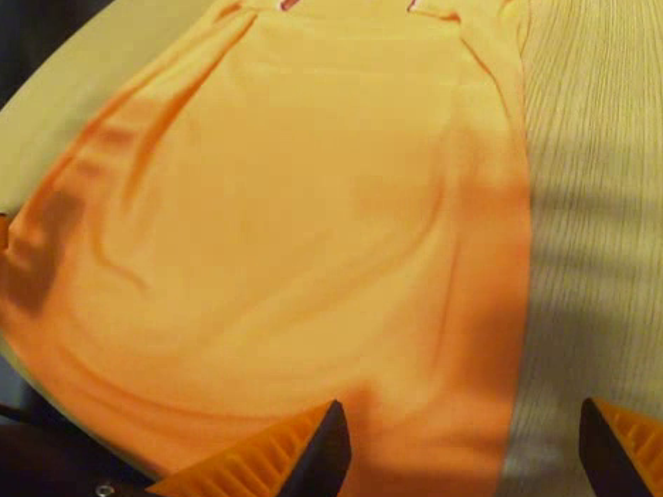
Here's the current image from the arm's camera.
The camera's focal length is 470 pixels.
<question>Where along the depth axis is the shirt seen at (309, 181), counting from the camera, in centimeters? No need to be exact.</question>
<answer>23</answer>
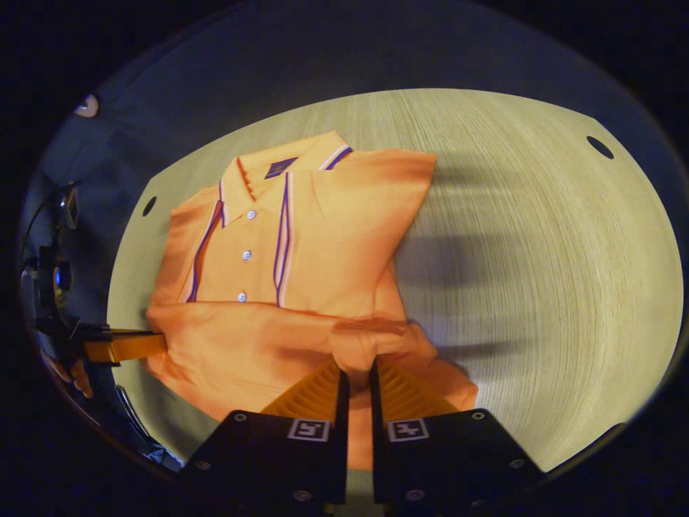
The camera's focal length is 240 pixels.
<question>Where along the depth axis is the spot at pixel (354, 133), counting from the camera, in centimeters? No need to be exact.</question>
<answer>23</answer>
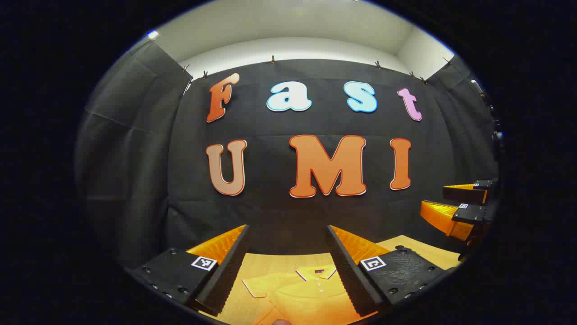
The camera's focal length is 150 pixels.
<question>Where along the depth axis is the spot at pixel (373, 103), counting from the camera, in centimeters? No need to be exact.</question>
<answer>67</answer>
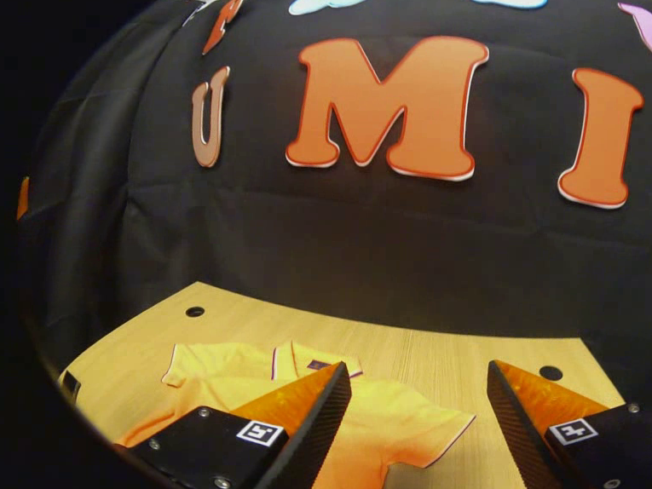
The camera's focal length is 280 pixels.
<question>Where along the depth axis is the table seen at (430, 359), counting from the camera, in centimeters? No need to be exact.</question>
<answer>45</answer>
